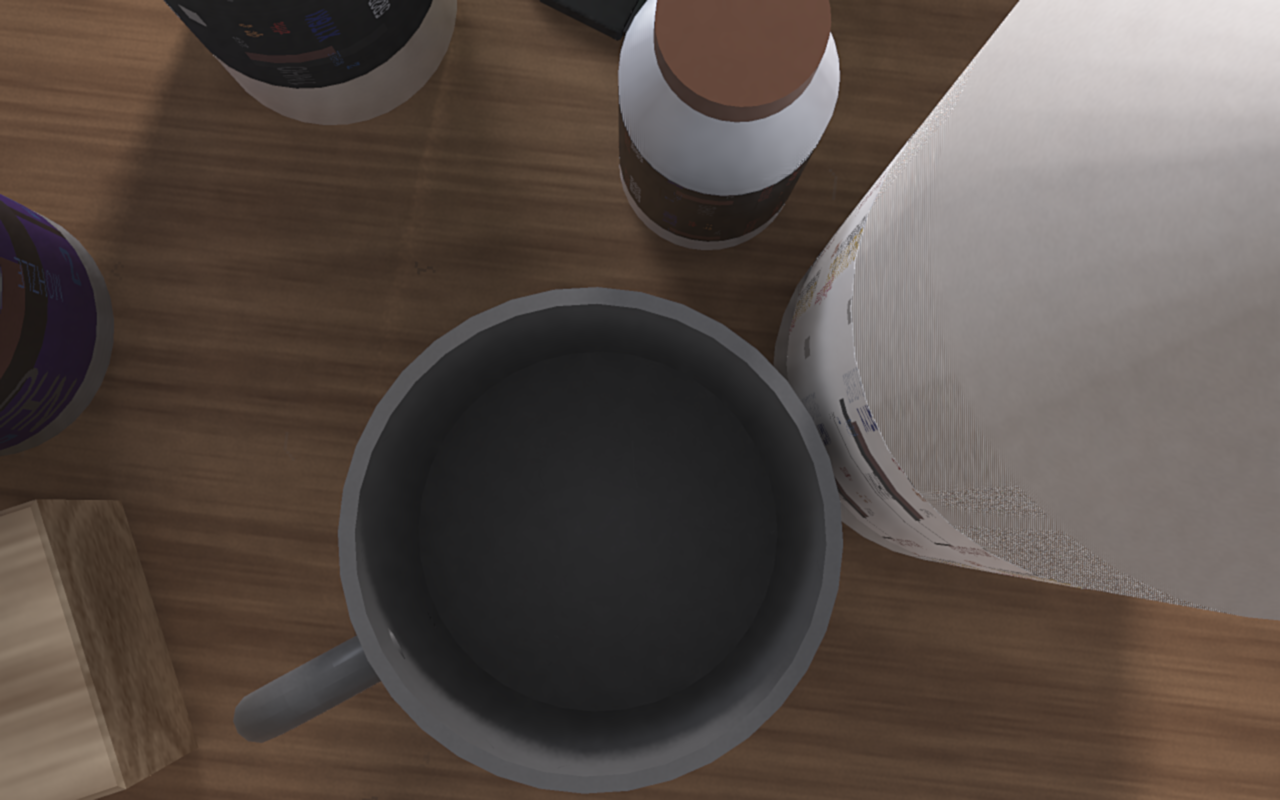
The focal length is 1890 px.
How much is the distance from the mug @ <580, 545> to the bottle @ <722, 112> in centimeters? 14.8 centimetres.
Can you see whether the bottle @ <722, 112> or the mug @ <580, 545> is farther from the camera? The mug.
I'd like to know which is nearer the camera: the point at <497, 385> or the point at <19, 725>. The point at <19, 725>.
what is distance of the point at <666, 356> to the camera
(in centimeters) 42.4 centimetres.
Guess how far the point at <778, 533> is from the lens. (in centimeters) 44.2 centimetres.
Is it more than 80 centimetres from the camera to the point at <471, 451>? No.
Quick check: how far is the point at <19, 725> from the point at <497, 385> in centimeters? 13.3 centimetres.
Quick one: depth of the point at <472, 29> in centimeters? 45.5 centimetres.
